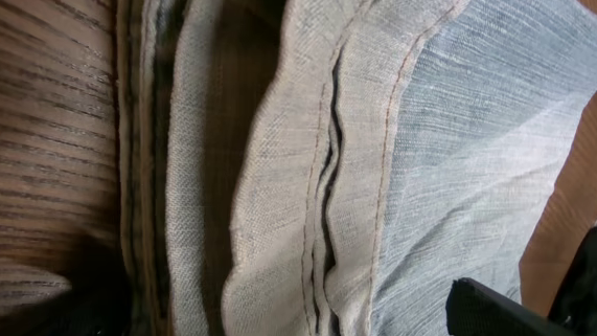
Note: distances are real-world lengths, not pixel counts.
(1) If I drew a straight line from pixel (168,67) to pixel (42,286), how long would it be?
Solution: 63 mm
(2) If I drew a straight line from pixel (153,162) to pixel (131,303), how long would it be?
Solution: 42 mm
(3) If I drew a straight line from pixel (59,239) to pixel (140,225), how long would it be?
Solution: 19 mm
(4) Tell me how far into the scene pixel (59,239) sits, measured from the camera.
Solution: 82 mm
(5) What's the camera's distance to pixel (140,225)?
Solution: 88 mm
